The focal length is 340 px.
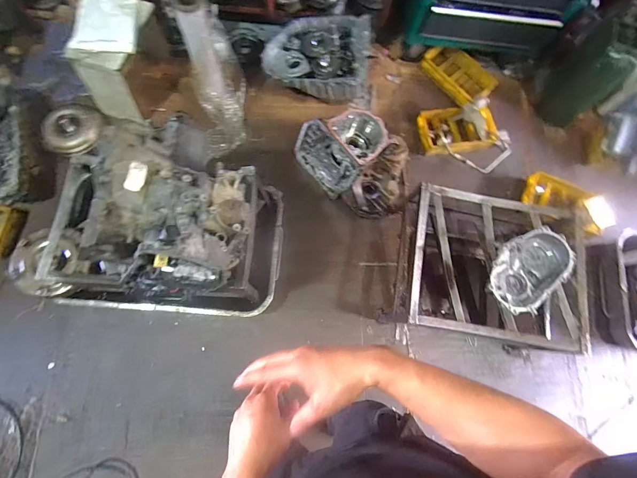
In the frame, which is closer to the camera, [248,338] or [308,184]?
[248,338]

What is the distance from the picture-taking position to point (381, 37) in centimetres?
173.1

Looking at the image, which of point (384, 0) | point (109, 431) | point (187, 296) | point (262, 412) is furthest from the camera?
point (384, 0)

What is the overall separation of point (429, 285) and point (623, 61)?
1.155 meters

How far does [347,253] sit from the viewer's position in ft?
4.686

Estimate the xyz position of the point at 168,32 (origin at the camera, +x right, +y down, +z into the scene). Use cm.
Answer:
(-74.3, -102.1, 166.5)

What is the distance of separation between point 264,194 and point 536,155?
1312 mm

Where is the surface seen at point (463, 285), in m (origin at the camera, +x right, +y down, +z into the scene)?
(0.664, 0.212, 1.543)

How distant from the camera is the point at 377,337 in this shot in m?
1.336

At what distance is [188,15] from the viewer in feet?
4.149

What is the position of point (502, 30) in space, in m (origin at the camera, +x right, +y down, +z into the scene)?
(0.857, -0.974, 1.568)

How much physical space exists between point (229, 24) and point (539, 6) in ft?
4.752

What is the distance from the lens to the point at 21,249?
3.893 ft

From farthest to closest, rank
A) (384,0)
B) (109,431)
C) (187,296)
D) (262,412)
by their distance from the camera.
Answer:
(384,0)
(109,431)
(187,296)
(262,412)

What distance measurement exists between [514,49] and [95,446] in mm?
2447

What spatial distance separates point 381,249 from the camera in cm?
143.5

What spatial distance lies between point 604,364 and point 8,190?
2.461 meters

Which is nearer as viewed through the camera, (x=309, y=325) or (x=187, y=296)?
(x=187, y=296)

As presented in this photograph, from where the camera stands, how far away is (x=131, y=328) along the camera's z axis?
1317 millimetres

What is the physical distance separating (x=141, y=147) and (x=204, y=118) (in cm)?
86.6

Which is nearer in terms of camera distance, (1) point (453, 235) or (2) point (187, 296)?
(2) point (187, 296)

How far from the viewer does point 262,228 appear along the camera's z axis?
51.39 inches

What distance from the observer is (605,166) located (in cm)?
157.9
